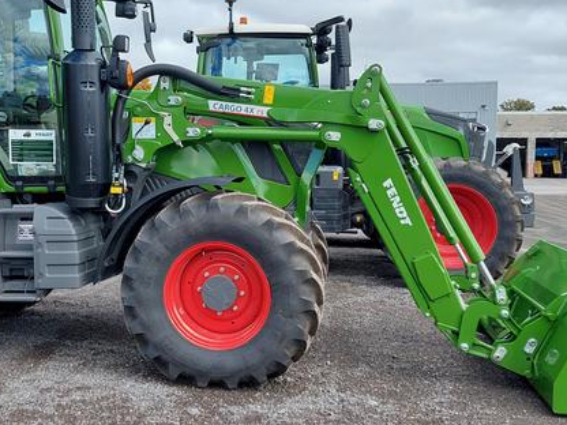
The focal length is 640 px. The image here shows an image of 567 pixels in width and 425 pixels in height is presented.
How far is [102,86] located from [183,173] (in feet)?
2.41

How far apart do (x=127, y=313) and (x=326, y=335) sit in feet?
5.48

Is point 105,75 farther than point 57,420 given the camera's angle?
Yes

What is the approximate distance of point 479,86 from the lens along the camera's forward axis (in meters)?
15.2

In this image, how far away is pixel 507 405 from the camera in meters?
3.49

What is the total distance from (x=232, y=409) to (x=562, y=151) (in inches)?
2053

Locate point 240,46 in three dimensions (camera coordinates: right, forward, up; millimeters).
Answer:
(-527, 7666, 2006)

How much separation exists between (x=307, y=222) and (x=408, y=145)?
0.85 m

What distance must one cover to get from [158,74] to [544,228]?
10.9m

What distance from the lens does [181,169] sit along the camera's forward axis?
3988mm

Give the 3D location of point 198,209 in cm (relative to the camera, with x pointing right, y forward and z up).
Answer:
(-47, 348, 2)

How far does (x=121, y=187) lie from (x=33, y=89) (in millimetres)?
853

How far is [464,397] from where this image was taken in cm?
359

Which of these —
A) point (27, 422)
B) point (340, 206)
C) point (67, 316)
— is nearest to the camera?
point (27, 422)

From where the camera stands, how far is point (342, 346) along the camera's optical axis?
4402 millimetres

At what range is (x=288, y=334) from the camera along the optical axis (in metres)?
3.44

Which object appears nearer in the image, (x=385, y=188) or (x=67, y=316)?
(x=385, y=188)

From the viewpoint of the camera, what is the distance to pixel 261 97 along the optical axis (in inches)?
154

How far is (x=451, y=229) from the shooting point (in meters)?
3.86

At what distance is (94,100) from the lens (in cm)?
359

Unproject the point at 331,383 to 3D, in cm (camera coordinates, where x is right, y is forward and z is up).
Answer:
(26, 369, -95)

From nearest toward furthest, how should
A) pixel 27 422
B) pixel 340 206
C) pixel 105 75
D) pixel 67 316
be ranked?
1. pixel 27 422
2. pixel 105 75
3. pixel 67 316
4. pixel 340 206

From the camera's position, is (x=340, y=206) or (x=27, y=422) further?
(x=340, y=206)
